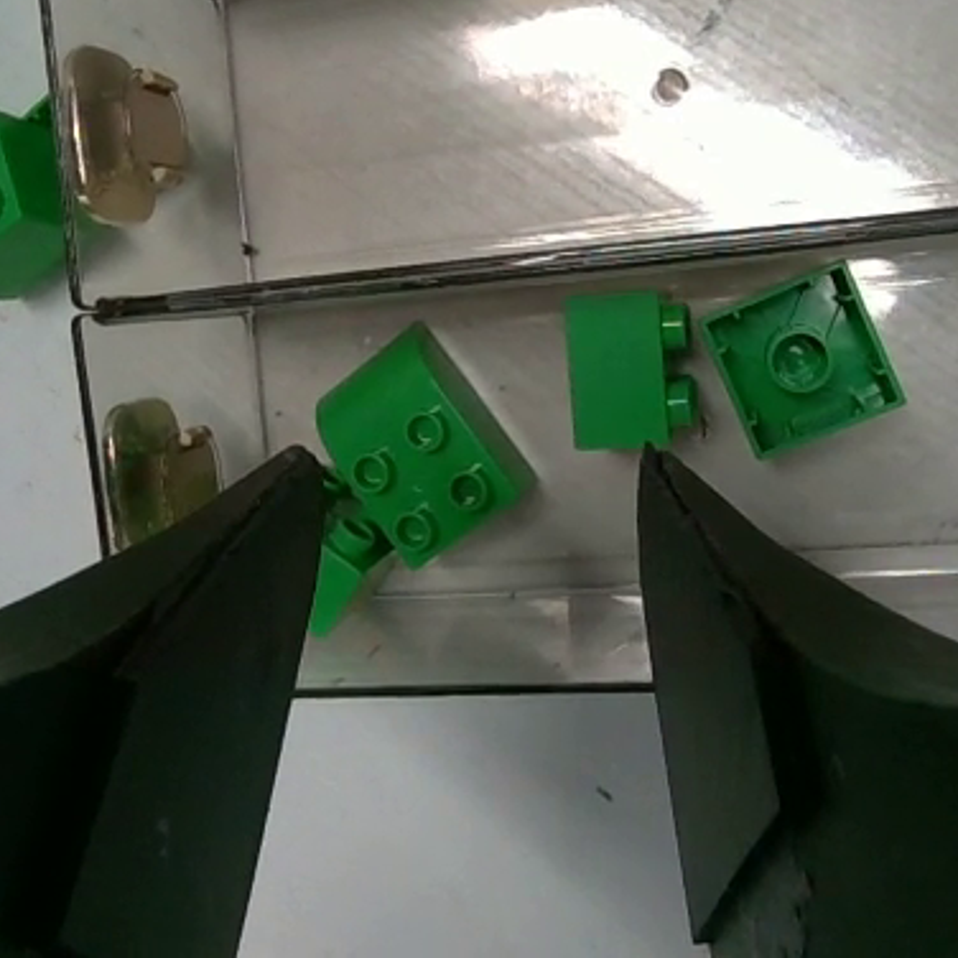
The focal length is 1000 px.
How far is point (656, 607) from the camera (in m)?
0.13
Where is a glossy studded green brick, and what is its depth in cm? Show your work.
Position in the image: (431, 467)
Edges: (357, 370), (475, 527)
Size in the image = √((475 - 357)² + (527 - 370)²) = 196 px
Physical size ≈ 4.6 cm
Depth = focal length · physical size / size in the image = 1000 · 4.6 / 196 = 23.5 cm
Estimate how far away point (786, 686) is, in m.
0.07
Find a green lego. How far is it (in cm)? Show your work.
Position in the image: (801, 352)
Edges: (729, 392), (875, 331)
Size in the image = √((875 - 729)² + (392 - 331)²) = 158 px
Physical size ≈ 3.2 cm
Depth = focal length · physical size / size in the image = 1000 · 3.2 / 158 = 20.3 cm
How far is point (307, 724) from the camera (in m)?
0.26
